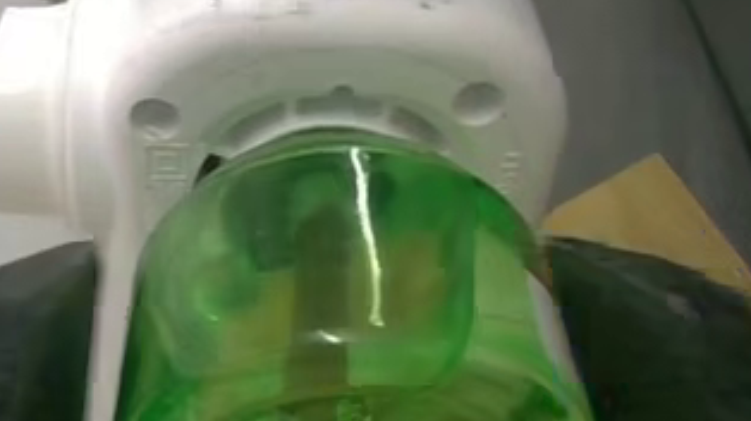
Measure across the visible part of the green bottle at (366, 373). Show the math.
True size ≈ 3.8 cm
Edges: (123, 373), (572, 373)
Apparent size = 572 − 123 = 449 px
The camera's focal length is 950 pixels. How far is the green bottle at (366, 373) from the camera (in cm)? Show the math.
Distance = focal length × true size ÷ apparent size = 950 × 3.8 ÷ 449 = 8.0 cm
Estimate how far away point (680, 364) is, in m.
0.07
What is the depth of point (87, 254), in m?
0.09
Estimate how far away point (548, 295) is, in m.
0.09
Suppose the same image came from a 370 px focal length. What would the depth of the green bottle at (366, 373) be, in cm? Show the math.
Distance = focal length × true size ÷ apparent size = 370 × 3.8 ÷ 449 = 3.1 cm
